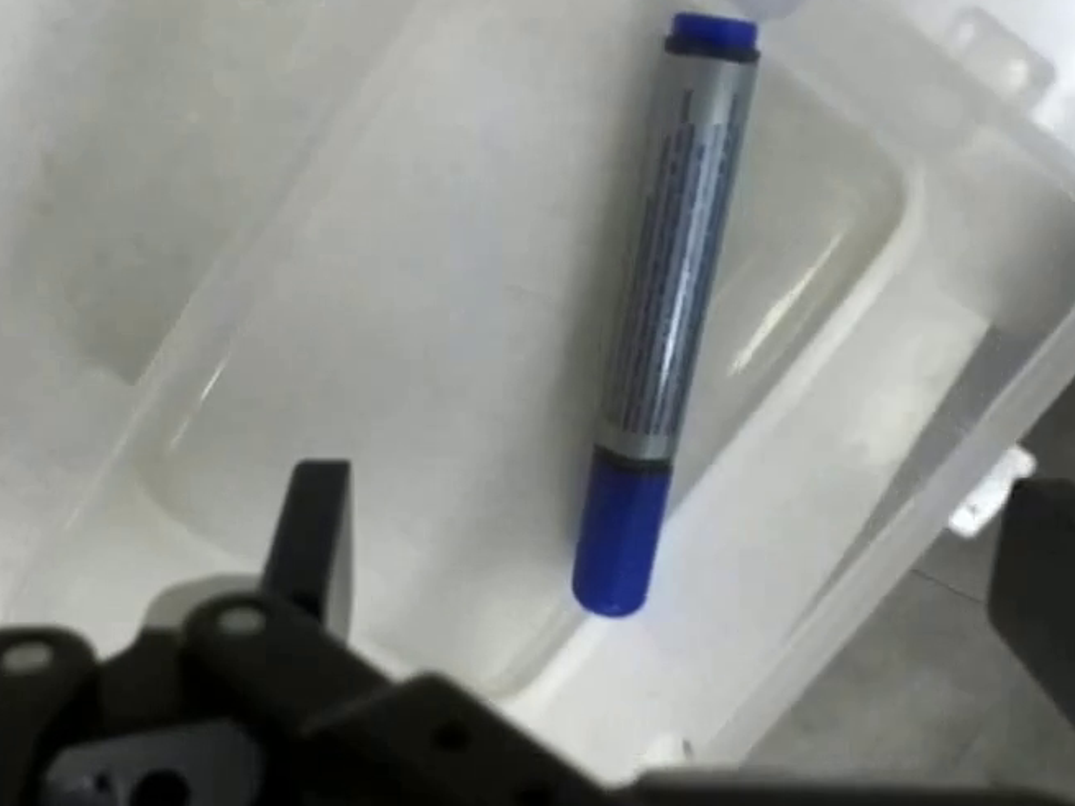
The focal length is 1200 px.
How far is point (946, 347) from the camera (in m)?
0.27
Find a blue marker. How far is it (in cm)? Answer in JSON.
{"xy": [662, 309], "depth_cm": 24.7}
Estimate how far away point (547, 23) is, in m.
0.25
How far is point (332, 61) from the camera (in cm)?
25.0
